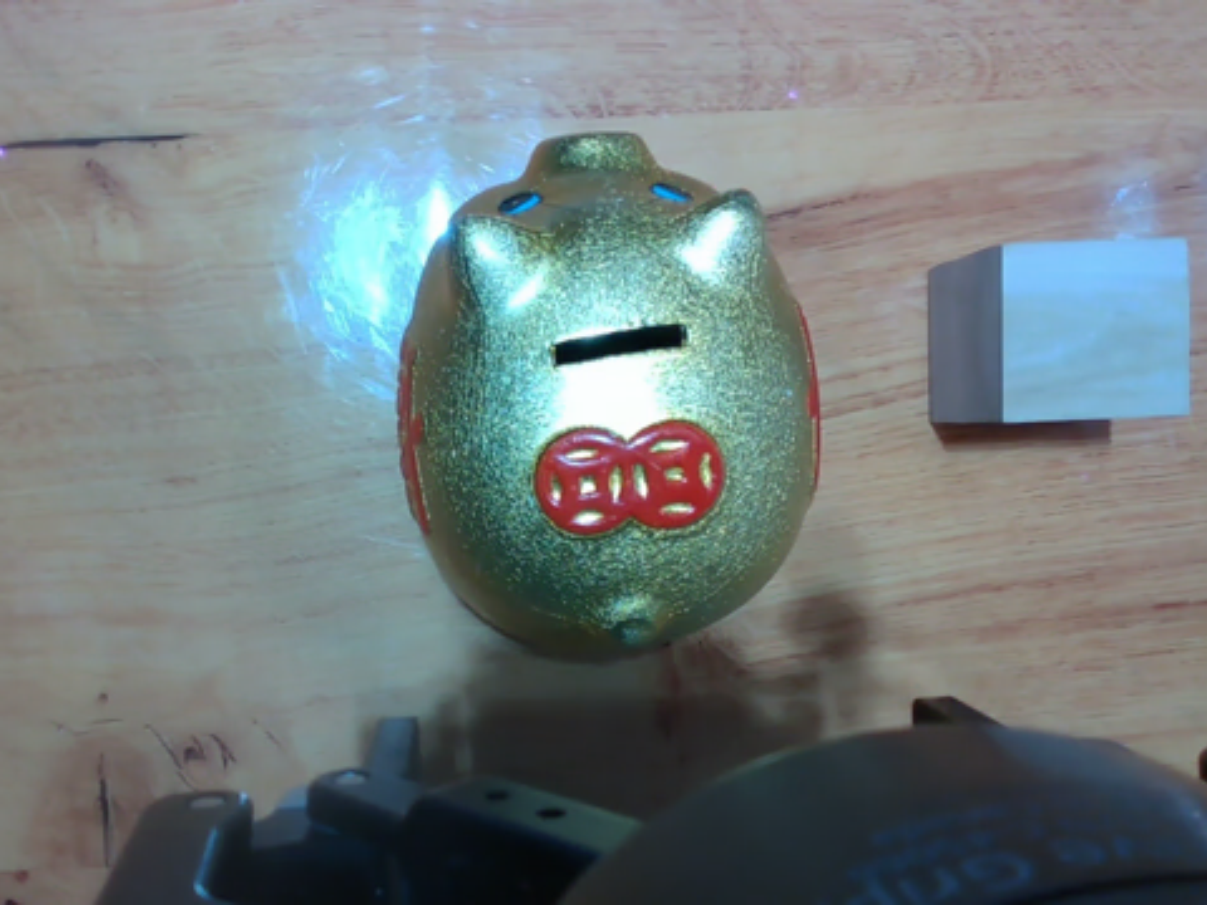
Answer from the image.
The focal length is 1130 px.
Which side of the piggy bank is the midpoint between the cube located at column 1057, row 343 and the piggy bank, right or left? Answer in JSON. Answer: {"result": "right"}
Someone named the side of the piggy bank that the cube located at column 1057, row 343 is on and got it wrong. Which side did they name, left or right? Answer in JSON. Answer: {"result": "left"}
